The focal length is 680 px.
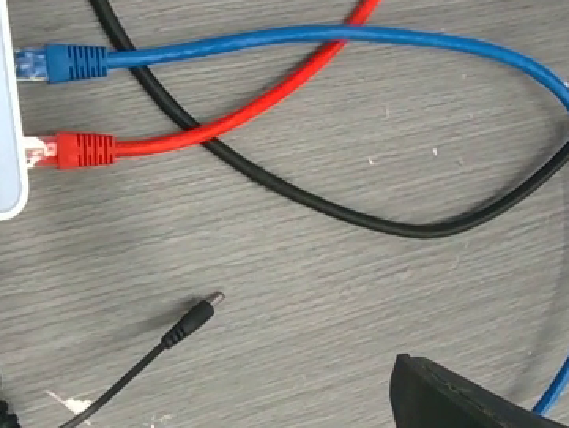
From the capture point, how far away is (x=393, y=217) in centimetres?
32.5

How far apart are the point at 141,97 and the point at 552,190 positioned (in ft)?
0.71

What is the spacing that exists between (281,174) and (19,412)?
0.483ft

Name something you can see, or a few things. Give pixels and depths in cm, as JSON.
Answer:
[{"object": "red plug", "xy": [76, 149], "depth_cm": 24.3}, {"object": "worktop", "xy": [293, 311], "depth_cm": 30.7}, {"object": "blue plug", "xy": [65, 60], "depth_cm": 23.9}]

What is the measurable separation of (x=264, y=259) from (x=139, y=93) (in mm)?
88

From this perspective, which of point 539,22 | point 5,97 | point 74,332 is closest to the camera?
point 5,97

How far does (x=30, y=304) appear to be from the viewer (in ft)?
0.84

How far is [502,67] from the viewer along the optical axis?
1.121 feet

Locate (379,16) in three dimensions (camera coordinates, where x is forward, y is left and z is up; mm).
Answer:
(310, -39, 84)

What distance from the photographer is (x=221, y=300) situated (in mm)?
290

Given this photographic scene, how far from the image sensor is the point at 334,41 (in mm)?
296

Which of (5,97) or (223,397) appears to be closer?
(5,97)

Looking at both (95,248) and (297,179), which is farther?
(297,179)

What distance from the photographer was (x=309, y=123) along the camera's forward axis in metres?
0.30

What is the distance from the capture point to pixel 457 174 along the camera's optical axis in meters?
0.34

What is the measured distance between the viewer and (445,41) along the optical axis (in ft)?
1.02

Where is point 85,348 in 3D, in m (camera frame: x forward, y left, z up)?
(0.267, 0.081, -0.055)

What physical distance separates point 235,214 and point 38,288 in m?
0.09
